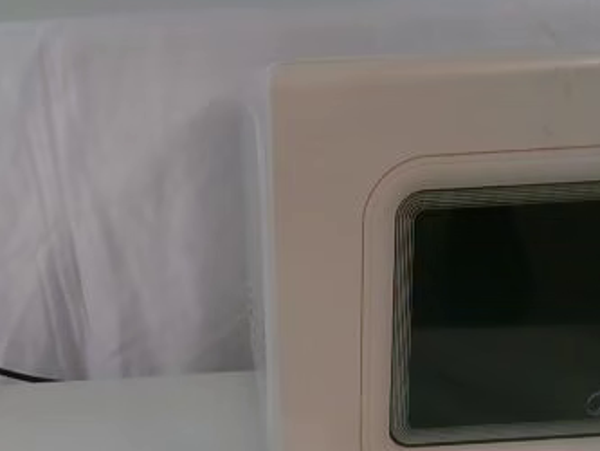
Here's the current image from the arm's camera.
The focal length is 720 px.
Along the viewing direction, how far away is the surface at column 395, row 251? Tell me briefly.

The depth is 0.317 m.

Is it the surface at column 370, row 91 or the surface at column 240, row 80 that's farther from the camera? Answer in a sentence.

The surface at column 240, row 80 is the more distant one.

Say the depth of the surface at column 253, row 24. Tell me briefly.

I'd say 0.631 m.

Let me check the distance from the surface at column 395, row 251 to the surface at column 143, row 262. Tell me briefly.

Roughly 0.385 m.

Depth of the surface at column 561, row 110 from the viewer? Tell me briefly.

It's 0.310 m away.

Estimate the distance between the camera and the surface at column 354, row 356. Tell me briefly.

Roughly 0.324 m.

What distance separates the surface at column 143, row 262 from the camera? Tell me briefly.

I'd say 0.653 m.

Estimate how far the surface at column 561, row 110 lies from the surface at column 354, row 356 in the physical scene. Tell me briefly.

0.133 m

